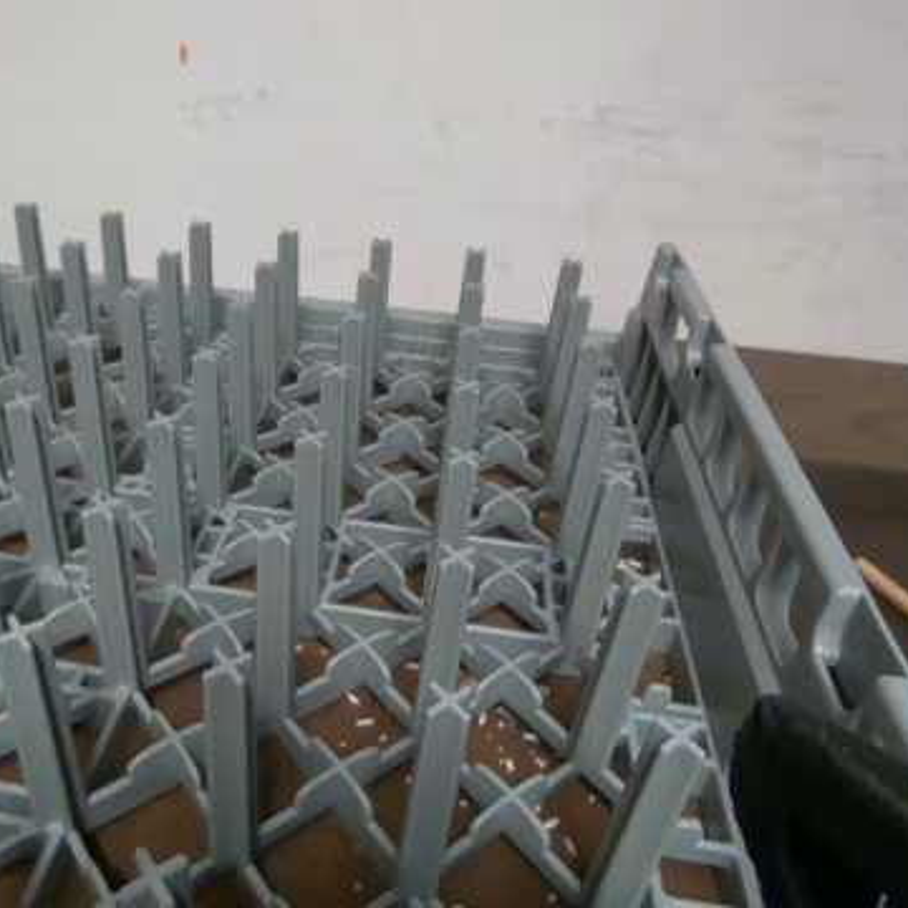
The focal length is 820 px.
### Can you tell me whether moving the gripper 14 cm forward would leave its fingertips short of the grey pegged plastic rack at (374, 571)? True or false?
true

### Along the horizontal axis, is the grey pegged plastic rack at (374, 571) left of the end effector? True or false?
false

